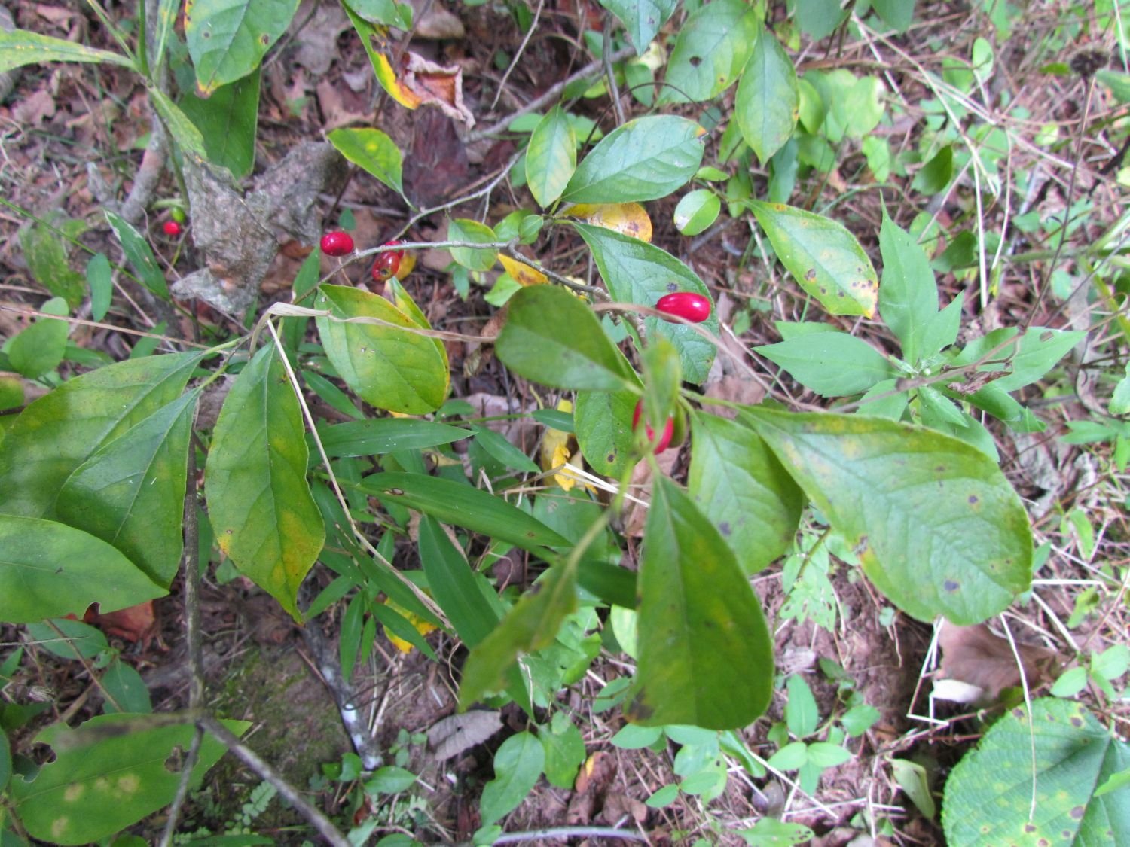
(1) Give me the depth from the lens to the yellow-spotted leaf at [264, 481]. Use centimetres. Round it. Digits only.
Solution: 24
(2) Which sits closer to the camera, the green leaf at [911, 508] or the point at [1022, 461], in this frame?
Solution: green leaf at [911, 508]
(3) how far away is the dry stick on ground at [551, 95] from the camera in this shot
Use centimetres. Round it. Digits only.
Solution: 41
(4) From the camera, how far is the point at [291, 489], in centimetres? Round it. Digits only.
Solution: 23
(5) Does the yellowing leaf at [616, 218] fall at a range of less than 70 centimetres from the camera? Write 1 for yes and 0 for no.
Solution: 1
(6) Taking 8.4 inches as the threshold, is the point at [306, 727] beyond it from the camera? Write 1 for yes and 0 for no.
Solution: 1
